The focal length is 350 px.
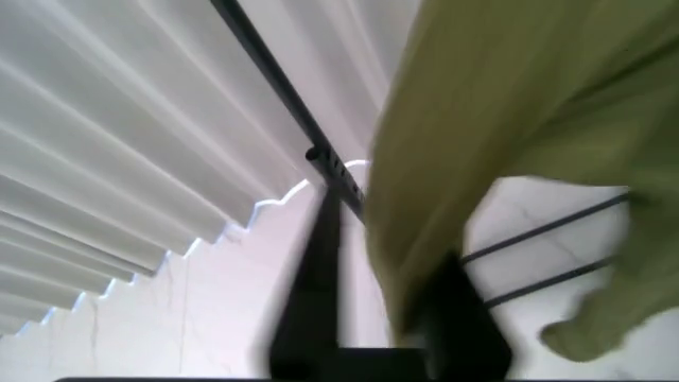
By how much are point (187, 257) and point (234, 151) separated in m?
0.622

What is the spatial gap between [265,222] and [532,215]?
998 mm

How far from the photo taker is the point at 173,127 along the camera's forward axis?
3.735 feet

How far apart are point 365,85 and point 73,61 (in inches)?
33.03

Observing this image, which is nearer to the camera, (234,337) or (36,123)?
(36,123)

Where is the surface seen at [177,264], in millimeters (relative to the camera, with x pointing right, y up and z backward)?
(-718, -325, -1562)

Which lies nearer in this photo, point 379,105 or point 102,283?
point 379,105

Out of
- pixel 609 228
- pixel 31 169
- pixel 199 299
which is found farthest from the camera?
pixel 199 299

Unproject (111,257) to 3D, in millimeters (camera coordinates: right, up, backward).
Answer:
(-962, -276, -1473)

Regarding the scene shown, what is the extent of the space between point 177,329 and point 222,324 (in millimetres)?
223

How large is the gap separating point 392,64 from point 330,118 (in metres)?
0.281

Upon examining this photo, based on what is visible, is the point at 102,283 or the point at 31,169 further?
the point at 102,283

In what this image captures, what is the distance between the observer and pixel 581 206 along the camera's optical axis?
99.4cm

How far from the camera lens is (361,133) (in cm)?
130.8

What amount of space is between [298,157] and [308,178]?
0.115 m

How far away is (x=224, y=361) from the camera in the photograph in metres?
1.226

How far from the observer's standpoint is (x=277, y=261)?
1348 mm

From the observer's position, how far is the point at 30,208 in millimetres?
1203

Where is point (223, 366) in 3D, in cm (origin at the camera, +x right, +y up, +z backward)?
(-39.7, -61.4, -121.4)

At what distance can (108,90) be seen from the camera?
3.258 ft

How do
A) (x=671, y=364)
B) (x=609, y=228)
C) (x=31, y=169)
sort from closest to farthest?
(x=671, y=364) < (x=609, y=228) < (x=31, y=169)

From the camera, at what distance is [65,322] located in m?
1.660

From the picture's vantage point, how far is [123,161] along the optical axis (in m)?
1.181
